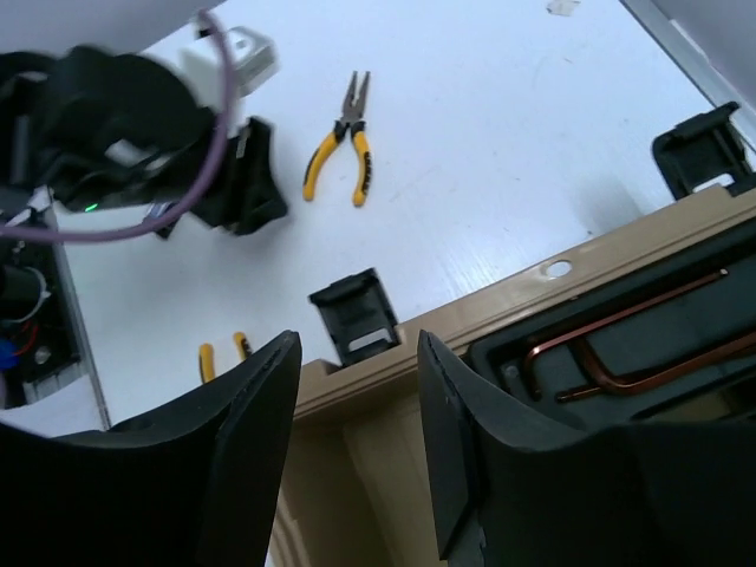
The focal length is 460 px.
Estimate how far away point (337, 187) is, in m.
0.507
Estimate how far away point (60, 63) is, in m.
0.245
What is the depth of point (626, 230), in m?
0.266
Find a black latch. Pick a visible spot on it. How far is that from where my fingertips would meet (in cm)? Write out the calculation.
Where the fingertips would meet: at (358, 342), depth ≈ 14.9 cm
Black latch: at (358, 315), depth ≈ 32.8 cm
Forward = object depth - fingertip depth = 32.8 - 14.9 = 17.9 cm
Right of the fingertips ≈ -0.8 cm
Down from the fingertips ≈ 0.2 cm
Straight-line distance = sqrt(forward^2 + right^2 + down^2) = sqrt(17.9^2 + (-0.8)^2 + 0.2^2) = 17.9 cm
